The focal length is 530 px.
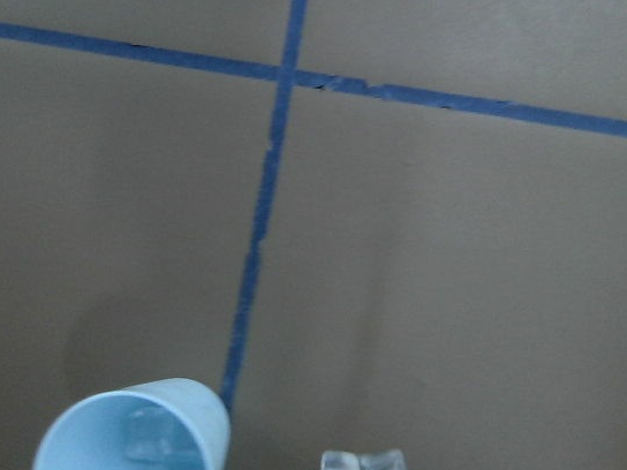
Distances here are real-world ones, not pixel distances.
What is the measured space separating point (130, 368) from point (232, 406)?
0.063m

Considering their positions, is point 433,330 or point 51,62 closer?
point 433,330

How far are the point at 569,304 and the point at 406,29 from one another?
188 millimetres

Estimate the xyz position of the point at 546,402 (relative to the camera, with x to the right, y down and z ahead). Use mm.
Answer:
(131, 94, 301)

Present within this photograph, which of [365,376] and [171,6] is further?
[171,6]

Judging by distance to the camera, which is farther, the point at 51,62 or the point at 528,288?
the point at 51,62

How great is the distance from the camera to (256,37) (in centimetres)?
32.2

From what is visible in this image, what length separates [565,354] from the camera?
302 millimetres

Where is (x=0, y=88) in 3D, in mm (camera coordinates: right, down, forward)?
(-193, -91, 327)

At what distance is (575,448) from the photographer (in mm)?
298

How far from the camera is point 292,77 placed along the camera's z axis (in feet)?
1.049

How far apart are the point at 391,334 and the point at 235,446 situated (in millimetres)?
109

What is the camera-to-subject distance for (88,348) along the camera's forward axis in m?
0.314

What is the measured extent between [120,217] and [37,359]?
96 mm

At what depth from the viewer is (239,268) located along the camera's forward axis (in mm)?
313

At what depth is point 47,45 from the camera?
1.076 ft

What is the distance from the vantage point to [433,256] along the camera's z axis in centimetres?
30.9

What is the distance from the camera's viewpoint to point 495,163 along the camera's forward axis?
12.23 inches

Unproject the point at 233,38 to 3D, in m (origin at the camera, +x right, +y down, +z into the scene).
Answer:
(-0.049, -0.120, 0.323)

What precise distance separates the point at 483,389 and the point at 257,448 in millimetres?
132

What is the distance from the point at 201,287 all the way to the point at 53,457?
112 millimetres
